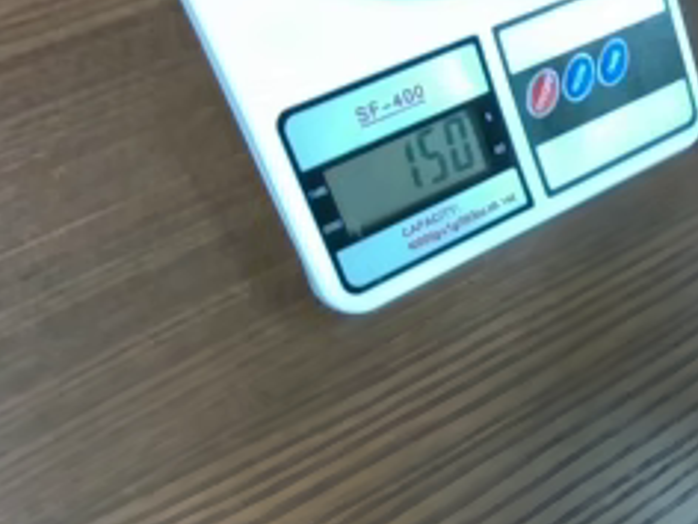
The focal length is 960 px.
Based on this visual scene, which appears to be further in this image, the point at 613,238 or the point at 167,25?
the point at 613,238

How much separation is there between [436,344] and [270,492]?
0.067 meters

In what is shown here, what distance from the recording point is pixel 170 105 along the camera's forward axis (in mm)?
280

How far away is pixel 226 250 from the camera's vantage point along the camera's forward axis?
0.284 metres

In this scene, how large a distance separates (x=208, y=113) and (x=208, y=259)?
4.1 centimetres

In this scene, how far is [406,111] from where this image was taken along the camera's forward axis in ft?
0.915

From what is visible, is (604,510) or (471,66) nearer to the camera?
(471,66)

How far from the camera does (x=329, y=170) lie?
27.2 cm

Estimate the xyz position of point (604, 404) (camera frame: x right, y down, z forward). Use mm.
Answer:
(89, 49, 322)

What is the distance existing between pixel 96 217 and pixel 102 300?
0.022m

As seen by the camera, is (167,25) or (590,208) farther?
(590,208)

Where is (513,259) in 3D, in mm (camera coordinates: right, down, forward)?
(54, -1, 312)

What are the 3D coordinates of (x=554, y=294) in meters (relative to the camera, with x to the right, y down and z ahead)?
(0.069, 0.011, 0.317)

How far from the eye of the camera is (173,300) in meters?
0.279

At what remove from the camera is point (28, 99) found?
0.269 m

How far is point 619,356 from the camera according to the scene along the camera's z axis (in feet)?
1.064

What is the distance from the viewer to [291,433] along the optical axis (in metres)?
0.288

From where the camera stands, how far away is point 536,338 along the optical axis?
0.314 meters

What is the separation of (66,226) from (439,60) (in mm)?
111

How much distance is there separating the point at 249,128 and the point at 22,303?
0.074 meters

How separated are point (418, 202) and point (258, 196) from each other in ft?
0.150
